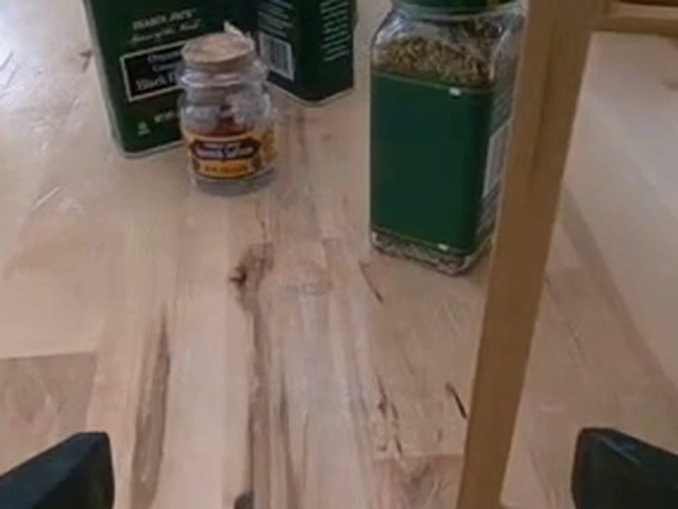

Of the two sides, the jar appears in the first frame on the left.
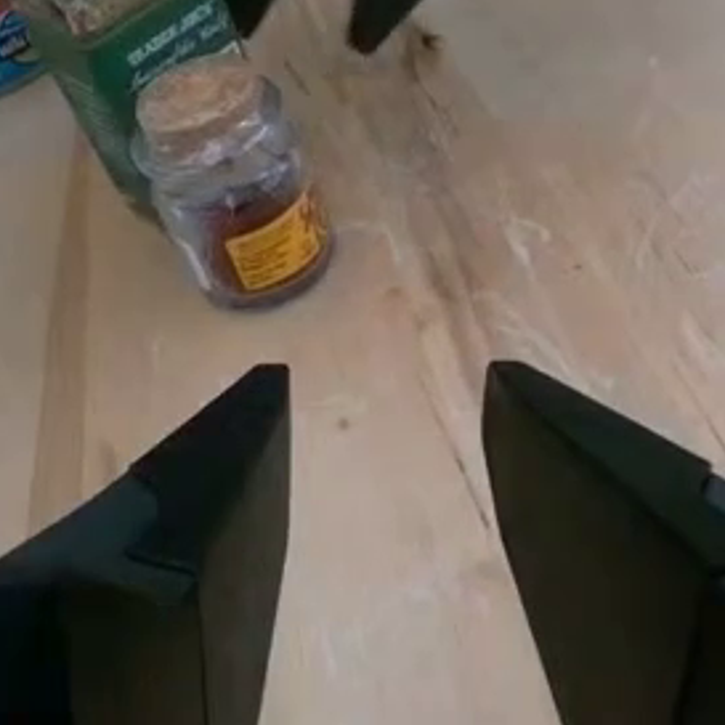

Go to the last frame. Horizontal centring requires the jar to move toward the right.
